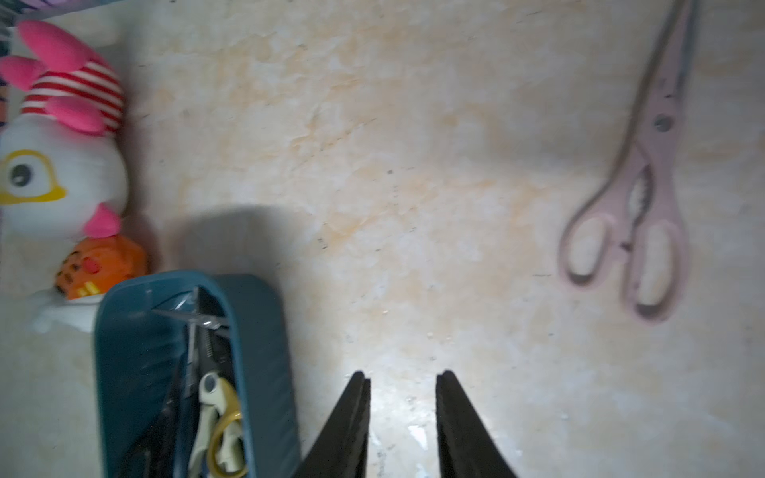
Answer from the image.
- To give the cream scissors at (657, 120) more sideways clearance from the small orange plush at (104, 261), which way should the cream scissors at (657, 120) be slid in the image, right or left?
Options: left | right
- right
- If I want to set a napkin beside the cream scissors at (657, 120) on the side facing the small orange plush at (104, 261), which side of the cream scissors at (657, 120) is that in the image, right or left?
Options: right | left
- left
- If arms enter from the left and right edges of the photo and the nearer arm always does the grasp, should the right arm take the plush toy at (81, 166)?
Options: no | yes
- no
